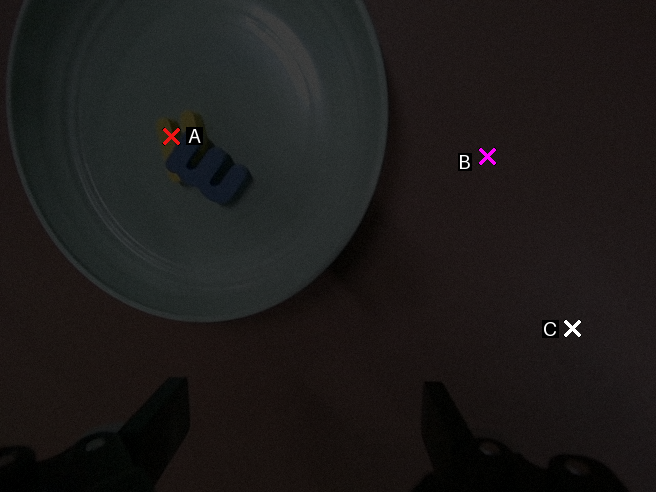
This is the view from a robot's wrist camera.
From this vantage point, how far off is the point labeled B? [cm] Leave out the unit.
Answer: 19.0
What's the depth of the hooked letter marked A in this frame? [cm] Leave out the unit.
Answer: 20.5
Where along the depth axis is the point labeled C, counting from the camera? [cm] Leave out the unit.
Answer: 19.5
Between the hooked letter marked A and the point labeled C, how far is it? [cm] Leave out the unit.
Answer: 22.5
